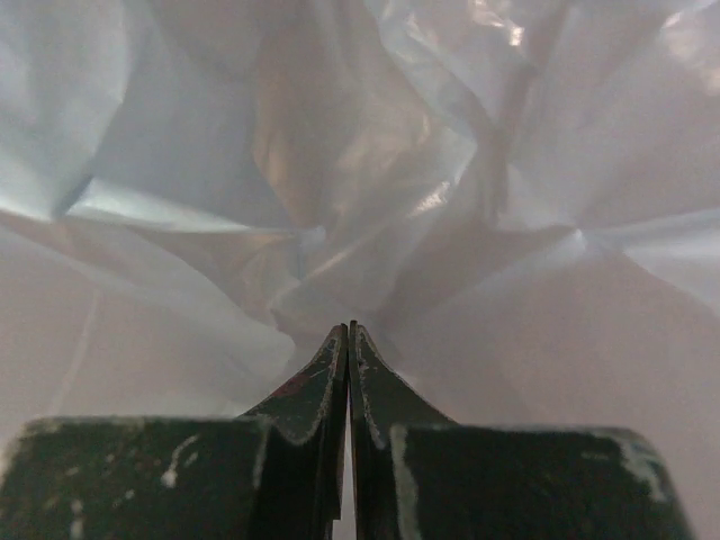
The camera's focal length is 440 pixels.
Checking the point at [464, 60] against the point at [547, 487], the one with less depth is the point at [547, 487].
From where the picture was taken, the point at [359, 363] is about 10.6 cm away.
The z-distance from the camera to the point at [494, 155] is 19.8 cm.
